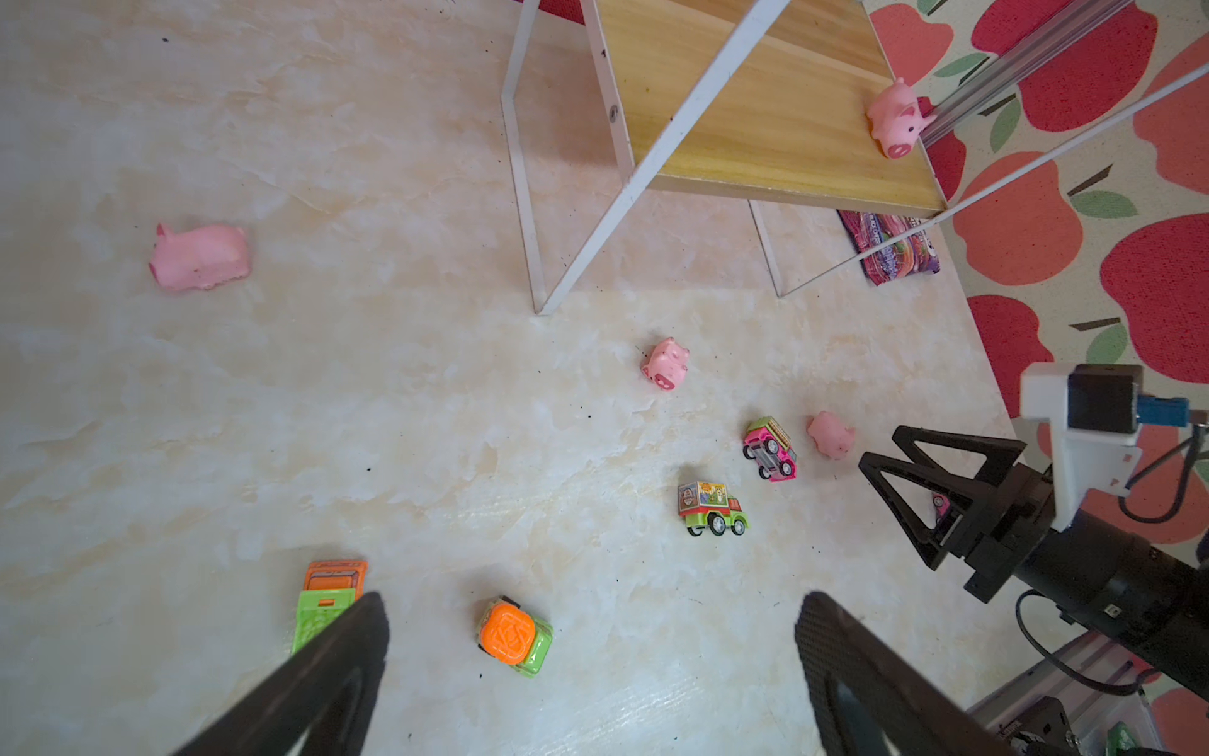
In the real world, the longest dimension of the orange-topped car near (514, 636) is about 4.4 centimeters.
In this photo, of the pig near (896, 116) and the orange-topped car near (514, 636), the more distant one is the pig.
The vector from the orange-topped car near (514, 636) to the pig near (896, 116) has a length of 40.8 centimeters.
